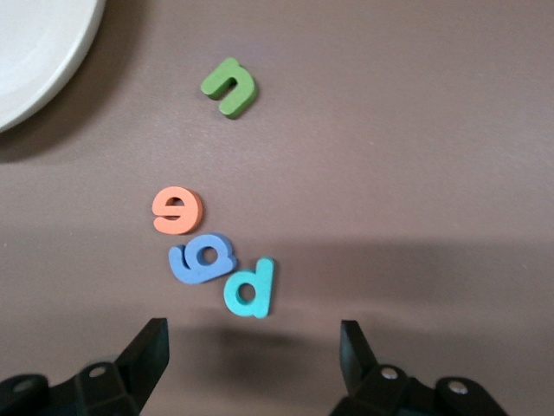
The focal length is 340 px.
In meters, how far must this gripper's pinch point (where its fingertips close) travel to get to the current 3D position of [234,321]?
0.026

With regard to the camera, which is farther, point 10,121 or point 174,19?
point 174,19

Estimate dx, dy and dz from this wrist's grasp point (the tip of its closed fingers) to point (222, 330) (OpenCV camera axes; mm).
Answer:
(-21, 8, 22)

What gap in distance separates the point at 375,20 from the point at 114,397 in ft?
0.656

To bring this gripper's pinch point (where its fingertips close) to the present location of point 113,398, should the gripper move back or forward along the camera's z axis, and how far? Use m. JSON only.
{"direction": "back", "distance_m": 0.069}

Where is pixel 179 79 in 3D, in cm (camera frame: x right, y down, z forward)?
(-5.5, -7.2, 18.5)

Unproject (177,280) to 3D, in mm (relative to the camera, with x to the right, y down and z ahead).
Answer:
(-57, 40, 187)

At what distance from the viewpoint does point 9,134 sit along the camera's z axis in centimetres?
19.4

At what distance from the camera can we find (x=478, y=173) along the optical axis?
0.173m

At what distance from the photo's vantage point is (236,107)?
0.572 ft

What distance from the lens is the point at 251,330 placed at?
7.26 inches

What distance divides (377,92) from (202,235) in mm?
120

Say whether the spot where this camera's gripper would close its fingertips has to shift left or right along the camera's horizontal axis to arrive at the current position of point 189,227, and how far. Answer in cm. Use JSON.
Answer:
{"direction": "left", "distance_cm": 3.7}

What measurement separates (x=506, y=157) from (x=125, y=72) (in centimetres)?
21.1

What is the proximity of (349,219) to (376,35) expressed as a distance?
0.098 metres

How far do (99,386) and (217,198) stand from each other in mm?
105

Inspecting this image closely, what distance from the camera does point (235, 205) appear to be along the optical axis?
0.184 metres

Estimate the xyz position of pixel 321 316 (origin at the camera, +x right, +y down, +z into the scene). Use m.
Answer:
(0.023, 0.058, 0.181)

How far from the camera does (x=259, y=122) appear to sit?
18.2 cm

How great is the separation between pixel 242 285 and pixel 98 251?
0.282 ft

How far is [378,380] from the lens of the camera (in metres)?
0.105

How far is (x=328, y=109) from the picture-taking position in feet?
0.587

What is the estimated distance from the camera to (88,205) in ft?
0.626
